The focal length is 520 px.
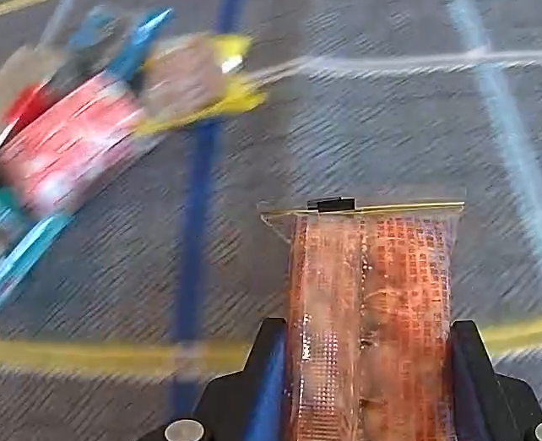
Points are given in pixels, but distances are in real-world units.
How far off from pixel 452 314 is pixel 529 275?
0.025m

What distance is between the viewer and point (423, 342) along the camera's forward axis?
106 millimetres

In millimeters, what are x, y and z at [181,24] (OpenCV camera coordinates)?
(-44, -89, 227)

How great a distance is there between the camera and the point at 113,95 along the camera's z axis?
17.1 cm

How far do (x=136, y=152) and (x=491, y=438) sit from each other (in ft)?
0.462

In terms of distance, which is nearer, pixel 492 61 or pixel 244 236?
pixel 244 236

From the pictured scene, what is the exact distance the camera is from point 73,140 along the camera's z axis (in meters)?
0.161

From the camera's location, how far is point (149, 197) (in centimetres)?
17.3

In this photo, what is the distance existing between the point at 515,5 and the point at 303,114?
0.363 ft

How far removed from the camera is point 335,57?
193 mm

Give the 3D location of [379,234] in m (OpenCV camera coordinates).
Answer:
(0.026, 0.003, 0.123)

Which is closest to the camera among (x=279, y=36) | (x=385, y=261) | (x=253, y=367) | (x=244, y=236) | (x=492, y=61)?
(x=253, y=367)

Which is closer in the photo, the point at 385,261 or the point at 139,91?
the point at 385,261

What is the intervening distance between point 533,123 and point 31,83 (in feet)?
0.609

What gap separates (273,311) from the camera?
0.141 m

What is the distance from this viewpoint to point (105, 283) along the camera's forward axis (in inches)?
6.21

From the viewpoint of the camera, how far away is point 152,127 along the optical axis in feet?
0.545

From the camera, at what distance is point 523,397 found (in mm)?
81

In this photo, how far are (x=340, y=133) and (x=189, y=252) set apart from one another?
63 millimetres

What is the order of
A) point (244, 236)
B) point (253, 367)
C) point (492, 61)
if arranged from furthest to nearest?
point (492, 61), point (244, 236), point (253, 367)

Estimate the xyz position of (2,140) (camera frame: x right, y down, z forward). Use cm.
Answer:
(-9.9, -2.7, 16.9)

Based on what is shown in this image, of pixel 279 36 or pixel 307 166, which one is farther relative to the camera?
pixel 279 36

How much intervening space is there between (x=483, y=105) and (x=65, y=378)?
163mm
